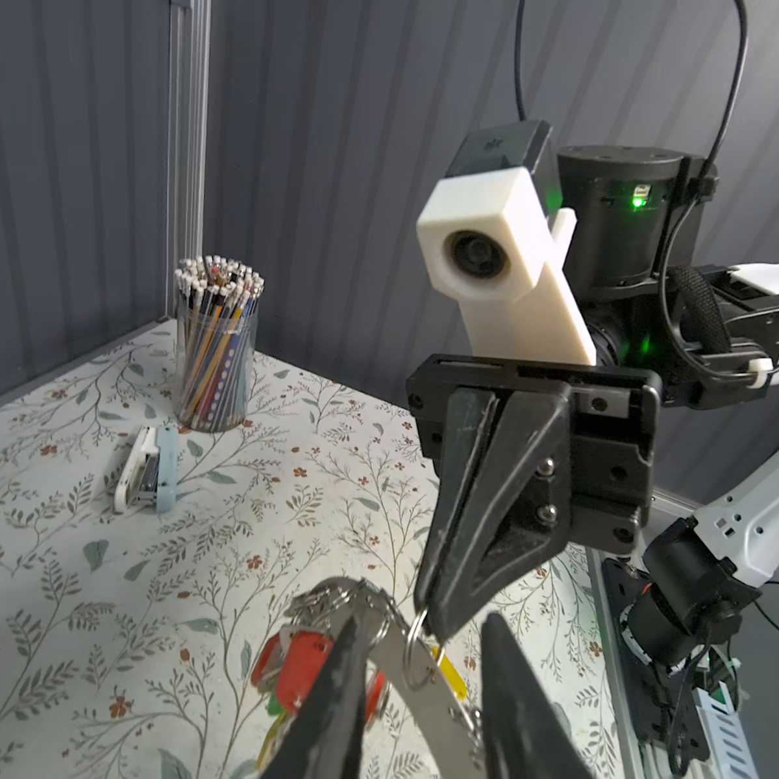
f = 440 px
Which direction, right or left, would you tug the floral table cover at 94,623 to get it nearer the middle of the image?

right

Should a planner that only sees the right half of the picture be able to grasp the stapler?

no

Scanning the gripper right-to-left across the camera view, does it line up with the stapler after or before crossing where it is now?

after

